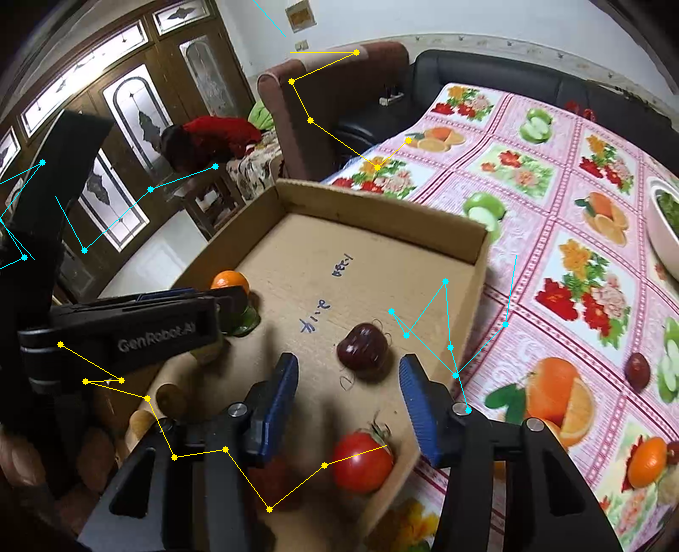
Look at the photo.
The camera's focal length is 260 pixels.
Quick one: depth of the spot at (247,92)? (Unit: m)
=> 2.300 metres.
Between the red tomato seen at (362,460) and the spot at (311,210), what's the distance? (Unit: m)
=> 0.217 metres.
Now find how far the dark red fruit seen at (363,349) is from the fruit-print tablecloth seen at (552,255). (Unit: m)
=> 0.181 metres.
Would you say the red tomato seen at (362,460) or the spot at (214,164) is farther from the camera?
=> The spot at (214,164).
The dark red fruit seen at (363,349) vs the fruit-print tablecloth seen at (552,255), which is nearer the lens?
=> The dark red fruit.
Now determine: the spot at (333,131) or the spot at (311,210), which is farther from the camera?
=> The spot at (333,131).
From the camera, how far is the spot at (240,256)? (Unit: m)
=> 0.236 metres.
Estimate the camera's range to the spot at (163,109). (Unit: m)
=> 1.695 metres.
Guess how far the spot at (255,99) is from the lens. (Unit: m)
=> 2.397 metres.
